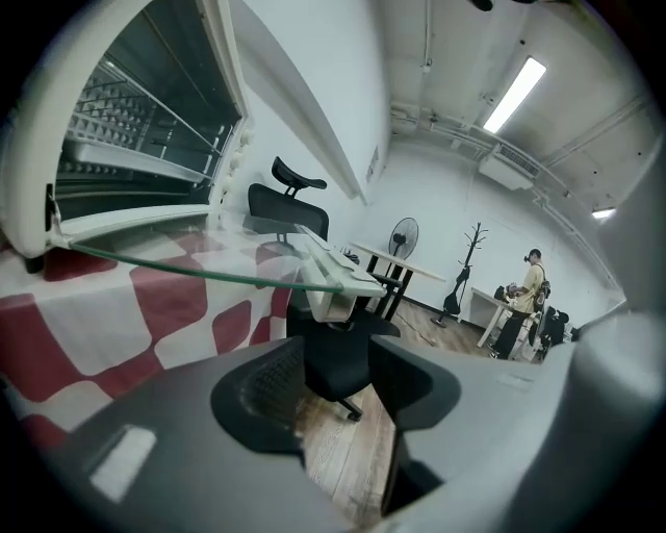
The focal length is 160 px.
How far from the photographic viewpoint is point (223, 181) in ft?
0.951

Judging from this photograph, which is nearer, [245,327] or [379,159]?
[245,327]

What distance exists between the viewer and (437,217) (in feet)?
8.121

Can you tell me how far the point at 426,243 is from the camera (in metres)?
2.581

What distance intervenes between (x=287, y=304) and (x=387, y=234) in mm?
2808

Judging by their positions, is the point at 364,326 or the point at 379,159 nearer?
the point at 364,326

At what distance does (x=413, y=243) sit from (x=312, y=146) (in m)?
2.216

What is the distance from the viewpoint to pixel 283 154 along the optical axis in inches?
32.39

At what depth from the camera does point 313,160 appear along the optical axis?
1.114 m

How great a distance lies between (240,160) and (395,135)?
3.521 m

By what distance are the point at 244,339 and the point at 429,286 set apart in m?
3.107

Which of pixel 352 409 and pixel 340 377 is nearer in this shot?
pixel 340 377

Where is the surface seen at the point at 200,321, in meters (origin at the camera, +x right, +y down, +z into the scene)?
(-0.140, 0.060, 0.131)

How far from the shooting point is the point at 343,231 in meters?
2.532

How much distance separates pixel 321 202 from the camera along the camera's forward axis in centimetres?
149.8

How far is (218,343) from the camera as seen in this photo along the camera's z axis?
6.43 inches

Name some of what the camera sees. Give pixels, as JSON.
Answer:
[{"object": "door", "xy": [207, 260]}]

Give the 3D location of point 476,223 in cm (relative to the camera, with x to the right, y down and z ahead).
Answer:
(262.8, -75.7, 225.6)
